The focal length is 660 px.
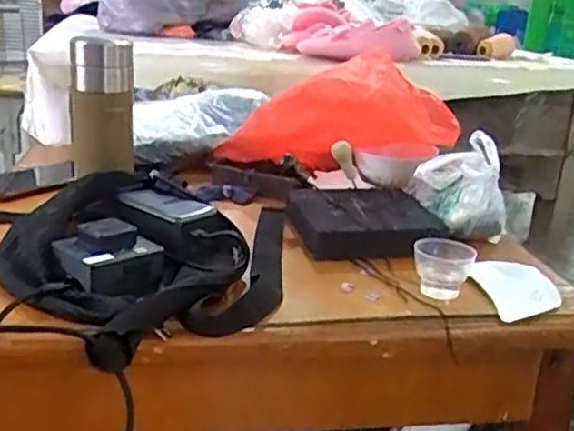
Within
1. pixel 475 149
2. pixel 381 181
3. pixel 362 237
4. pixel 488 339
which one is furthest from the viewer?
pixel 381 181

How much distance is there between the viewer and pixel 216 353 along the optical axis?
538mm

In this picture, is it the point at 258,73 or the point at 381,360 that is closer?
the point at 381,360

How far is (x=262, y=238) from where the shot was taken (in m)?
0.729

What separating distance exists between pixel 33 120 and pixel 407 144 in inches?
25.02

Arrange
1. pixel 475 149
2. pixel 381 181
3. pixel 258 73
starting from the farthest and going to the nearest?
pixel 258 73 → pixel 381 181 → pixel 475 149

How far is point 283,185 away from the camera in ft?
2.702

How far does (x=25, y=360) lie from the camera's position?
0.521 meters

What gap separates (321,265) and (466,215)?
17.2 cm

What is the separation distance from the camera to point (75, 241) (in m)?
0.590

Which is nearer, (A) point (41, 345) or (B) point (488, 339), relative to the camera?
(A) point (41, 345)

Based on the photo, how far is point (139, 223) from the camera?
647 millimetres

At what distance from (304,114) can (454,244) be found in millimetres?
360

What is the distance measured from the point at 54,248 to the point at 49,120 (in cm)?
54.9

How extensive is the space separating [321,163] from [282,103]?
4.73 inches

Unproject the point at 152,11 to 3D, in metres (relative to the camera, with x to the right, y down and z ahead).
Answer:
(-0.273, -0.414, 1.355)

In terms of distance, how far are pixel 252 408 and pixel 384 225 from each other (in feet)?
0.771

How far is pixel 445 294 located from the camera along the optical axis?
0.609 meters

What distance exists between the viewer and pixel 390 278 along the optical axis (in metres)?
0.633

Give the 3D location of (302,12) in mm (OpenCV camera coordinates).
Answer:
(32, -403, 1316)

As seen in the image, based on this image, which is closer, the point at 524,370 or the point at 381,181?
the point at 524,370

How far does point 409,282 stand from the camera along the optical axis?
0.622 m

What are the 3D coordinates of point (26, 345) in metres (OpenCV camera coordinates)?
(-0.199, 0.099, 0.512)
